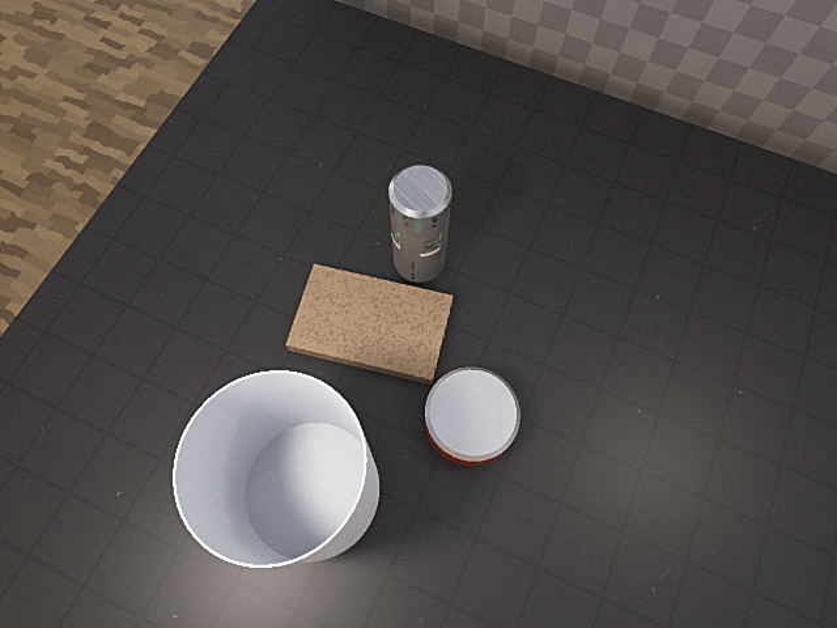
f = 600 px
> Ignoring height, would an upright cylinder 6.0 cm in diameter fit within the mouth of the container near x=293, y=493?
yes
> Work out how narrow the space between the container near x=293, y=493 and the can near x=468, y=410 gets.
5.4 cm
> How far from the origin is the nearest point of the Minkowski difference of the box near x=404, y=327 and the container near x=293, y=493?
6.0 cm
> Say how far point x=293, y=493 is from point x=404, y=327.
18.1 cm
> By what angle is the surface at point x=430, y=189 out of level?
0 degrees
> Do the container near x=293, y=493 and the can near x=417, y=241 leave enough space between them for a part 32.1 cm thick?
no
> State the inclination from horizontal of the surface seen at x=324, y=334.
0 degrees
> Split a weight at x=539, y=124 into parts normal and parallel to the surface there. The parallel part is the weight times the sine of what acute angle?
0 degrees
